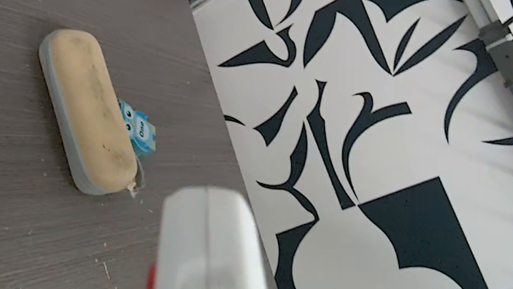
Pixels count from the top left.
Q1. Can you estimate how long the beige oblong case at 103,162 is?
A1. It comes to about 177 millimetres.

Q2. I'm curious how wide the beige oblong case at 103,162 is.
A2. Looks like 70 millimetres.

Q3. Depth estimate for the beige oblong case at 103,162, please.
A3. Depth: 499 millimetres.

